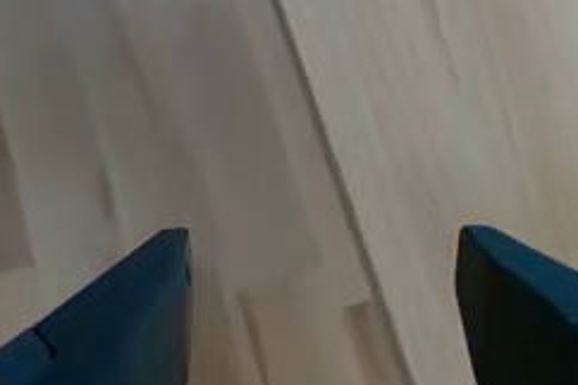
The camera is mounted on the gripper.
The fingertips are 274 mm off the table.
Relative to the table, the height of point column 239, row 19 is 0 mm.
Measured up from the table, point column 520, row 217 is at 145 mm.
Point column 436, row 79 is 146 mm above the table.
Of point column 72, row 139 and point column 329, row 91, point column 329, row 91 is higher.
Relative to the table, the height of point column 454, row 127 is 146 mm.
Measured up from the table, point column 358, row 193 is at 145 mm.
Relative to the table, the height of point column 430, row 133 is 146 mm.
